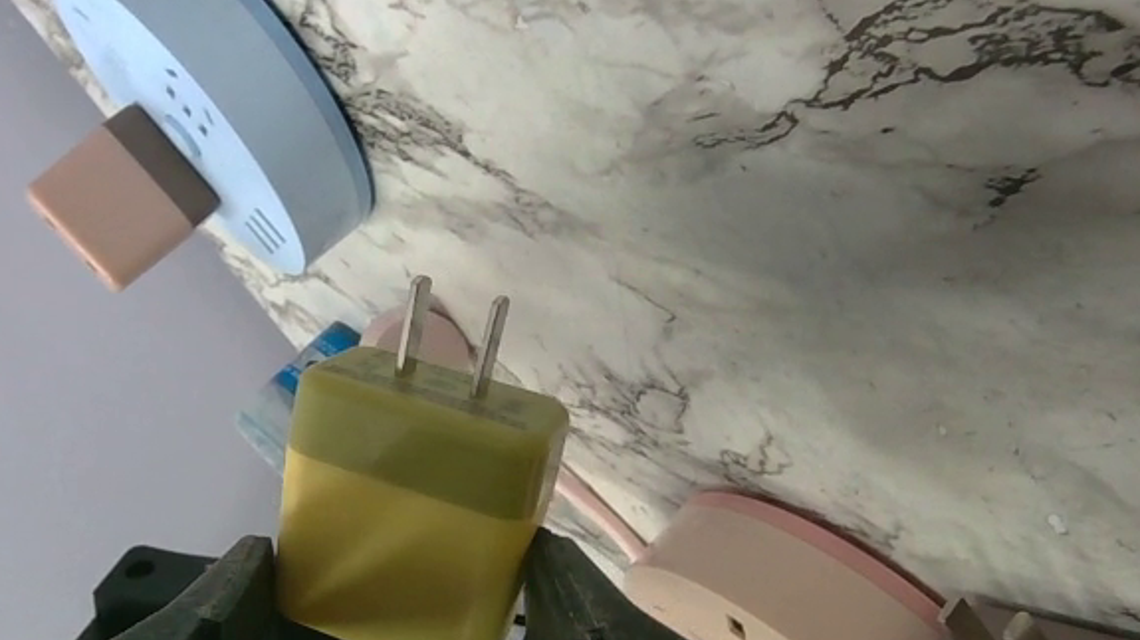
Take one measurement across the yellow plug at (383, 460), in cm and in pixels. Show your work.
True size: about 4.0 cm
Edge pixels: (290, 432), (544, 509)
Size in pixels = sqrt((544 - 290)^2 + (509 - 432)^2) = 265 px
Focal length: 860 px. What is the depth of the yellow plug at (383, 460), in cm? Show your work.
Depth = focal length * true size / size in pixels = 860 * 4.0 / 265 = 13.0 cm
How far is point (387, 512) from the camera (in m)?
0.13
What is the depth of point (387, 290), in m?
0.32
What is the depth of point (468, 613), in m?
0.13
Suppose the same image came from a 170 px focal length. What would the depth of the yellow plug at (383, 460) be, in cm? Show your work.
Depth = focal length * true size / size in pixels = 170 * 4.0 / 265 = 2.6 cm
